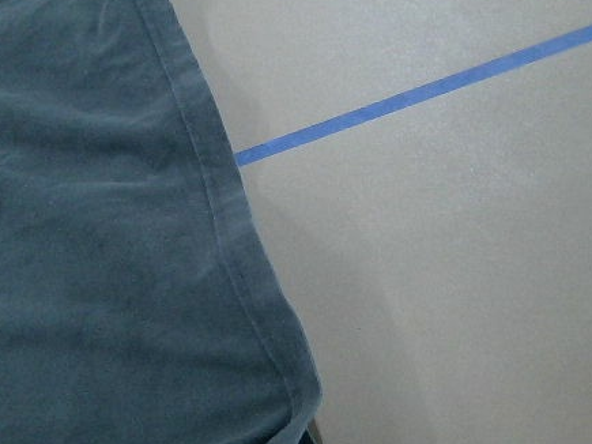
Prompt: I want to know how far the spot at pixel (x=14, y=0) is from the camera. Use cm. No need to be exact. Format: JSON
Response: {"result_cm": 48}

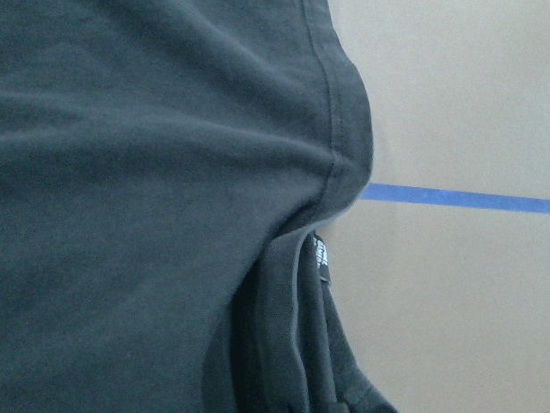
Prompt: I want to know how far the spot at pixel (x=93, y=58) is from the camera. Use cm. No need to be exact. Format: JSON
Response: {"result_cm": 19}

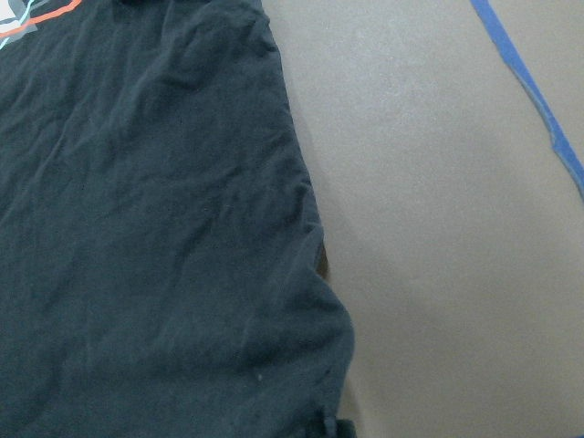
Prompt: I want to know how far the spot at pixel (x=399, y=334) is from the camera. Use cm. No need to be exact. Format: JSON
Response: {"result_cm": 22}

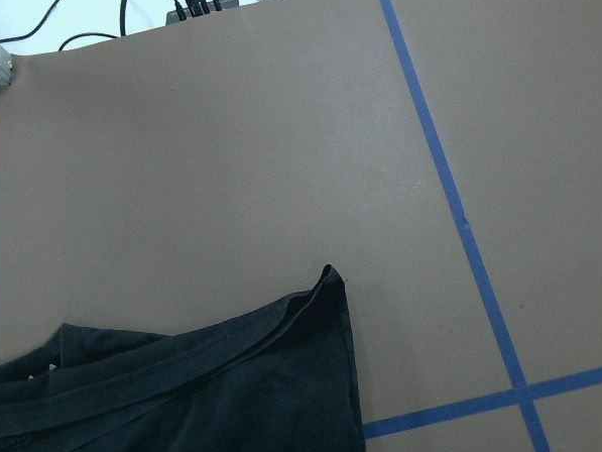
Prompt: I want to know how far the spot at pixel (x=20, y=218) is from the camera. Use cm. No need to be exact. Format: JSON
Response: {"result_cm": 41}

